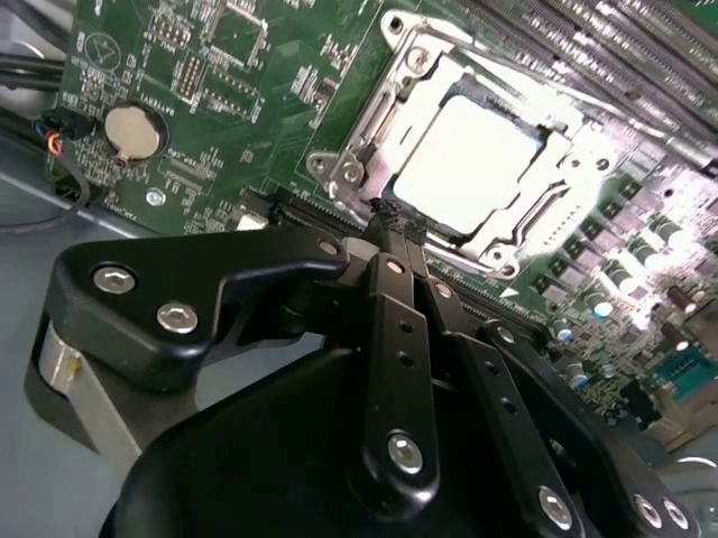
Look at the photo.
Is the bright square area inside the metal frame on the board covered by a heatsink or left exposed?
Left exposed
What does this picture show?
It shows a black robotic gripper held over a green computer circuit board, close to its metal-framed processor socket.
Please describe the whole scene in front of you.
A green circuit board fills the upper part of the view, with a metal-framed processor socket, a round coin battery, long slots and many small components. My black gripper, with bolted linkages, reaches up from the bottom towards the socket. A grey surface shows on the left, along with some dark cables.
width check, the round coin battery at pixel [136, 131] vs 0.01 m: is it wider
yes
